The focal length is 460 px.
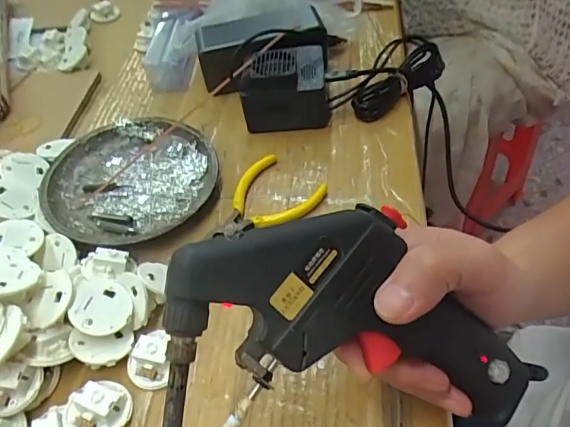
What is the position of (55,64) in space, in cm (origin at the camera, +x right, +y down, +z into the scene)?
(-26.2, -17.0, 52.3)

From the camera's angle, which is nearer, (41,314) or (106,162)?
(41,314)

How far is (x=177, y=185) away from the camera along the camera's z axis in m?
0.397

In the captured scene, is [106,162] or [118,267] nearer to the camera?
[118,267]

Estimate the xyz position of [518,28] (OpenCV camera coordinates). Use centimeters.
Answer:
(36.9, -29.2, 72.3)

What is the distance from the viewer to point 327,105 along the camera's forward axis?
43.7 cm

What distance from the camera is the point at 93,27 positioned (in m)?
0.589

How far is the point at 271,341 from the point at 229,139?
262 millimetres

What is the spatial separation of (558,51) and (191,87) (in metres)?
0.623

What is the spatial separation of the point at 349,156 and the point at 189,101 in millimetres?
188

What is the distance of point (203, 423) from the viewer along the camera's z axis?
278 millimetres

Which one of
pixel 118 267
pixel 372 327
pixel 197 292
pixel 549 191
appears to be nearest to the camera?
pixel 197 292

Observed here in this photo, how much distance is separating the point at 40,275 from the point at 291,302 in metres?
0.184

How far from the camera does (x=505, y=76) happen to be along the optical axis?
759 millimetres

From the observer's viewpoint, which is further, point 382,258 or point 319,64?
point 319,64

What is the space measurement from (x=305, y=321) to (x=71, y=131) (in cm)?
38.6

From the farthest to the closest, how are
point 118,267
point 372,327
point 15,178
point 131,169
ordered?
1. point 131,169
2. point 15,178
3. point 118,267
4. point 372,327

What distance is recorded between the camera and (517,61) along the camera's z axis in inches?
29.21

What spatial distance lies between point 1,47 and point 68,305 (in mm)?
390

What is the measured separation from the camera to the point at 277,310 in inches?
7.99

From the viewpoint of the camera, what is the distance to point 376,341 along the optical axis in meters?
0.223

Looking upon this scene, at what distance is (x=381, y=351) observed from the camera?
0.224m

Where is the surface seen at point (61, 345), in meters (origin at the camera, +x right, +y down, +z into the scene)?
(-0.142, 0.084, 0.291)
